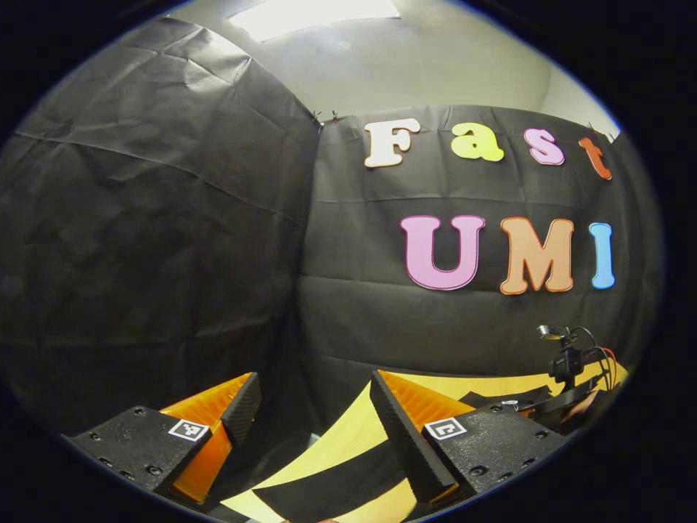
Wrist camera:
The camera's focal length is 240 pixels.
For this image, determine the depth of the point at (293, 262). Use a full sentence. The point at (293, 262) is at a depth of 33.7 inches.
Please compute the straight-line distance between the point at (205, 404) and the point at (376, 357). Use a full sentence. The 3D distance between the point at (205, 404) and the point at (376, 357) comes to 31.9 inches.
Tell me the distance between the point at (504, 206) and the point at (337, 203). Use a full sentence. distance from the point at (504, 206) to the point at (337, 203) is roughly 27.8 inches
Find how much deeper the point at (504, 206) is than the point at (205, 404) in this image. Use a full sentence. Taking the point at (205, 404) as the reference, the point at (504, 206) is farther away by 23.7 inches.
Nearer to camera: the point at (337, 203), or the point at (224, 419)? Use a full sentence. The point at (337, 203) and the point at (224, 419) differ in depth, and the closer of them is the point at (224, 419).
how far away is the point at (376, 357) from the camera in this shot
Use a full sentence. From the viewpoint of this photo, the point at (376, 357) is 31.4 inches away.
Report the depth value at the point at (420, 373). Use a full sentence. The depth of the point at (420, 373) is 28.8 inches.
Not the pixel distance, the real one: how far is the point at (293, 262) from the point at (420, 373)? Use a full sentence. The point at (420, 373) lies at a distance from the point at (293, 262) of about 26.8 inches.
